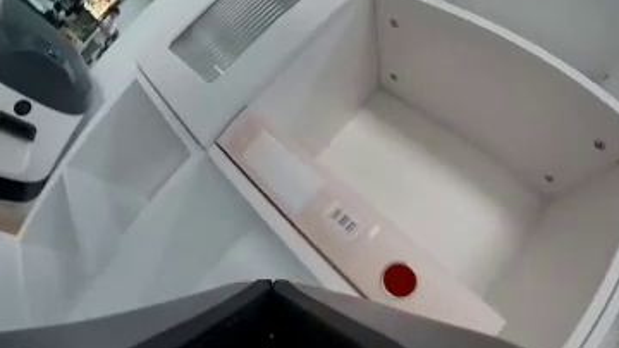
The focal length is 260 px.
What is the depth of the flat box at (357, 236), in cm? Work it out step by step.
True span ≈ 5.3 cm
Opposite edges: (334, 265), (377, 213)
Span in pixels = √((377 - 334)² + (265 - 213)²) = 67 px
Depth = focal length × true span / span in pixels = 260 × 5.3 / 67 = 20.6 cm
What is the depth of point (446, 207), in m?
0.372
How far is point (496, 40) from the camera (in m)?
0.215
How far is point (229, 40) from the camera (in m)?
0.346
